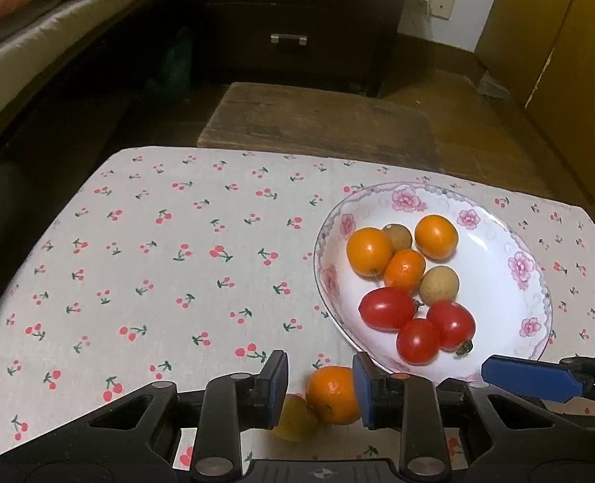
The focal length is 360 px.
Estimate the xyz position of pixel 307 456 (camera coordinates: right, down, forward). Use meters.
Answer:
(0.004, 0.121, 0.178)

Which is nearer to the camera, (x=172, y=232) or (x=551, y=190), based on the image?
(x=172, y=232)

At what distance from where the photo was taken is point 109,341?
0.21 metres

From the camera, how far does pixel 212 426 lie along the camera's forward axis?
7.3 cm

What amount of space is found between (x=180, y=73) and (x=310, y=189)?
0.69m

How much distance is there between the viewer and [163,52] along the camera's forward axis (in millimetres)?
696

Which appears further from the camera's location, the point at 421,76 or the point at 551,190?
the point at 421,76

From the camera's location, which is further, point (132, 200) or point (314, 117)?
point (314, 117)

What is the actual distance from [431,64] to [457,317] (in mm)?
1343

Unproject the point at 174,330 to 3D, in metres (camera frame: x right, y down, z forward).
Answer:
(-0.082, 0.058, 0.224)

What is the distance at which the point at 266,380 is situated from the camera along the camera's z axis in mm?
111

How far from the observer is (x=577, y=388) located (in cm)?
11.8

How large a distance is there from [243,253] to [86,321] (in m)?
0.13

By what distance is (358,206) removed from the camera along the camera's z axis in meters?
0.28

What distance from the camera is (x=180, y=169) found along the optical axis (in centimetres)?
34.0

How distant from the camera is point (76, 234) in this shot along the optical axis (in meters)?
0.27

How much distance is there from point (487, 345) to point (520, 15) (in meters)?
1.19

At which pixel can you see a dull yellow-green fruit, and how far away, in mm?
(295,417), 174 mm
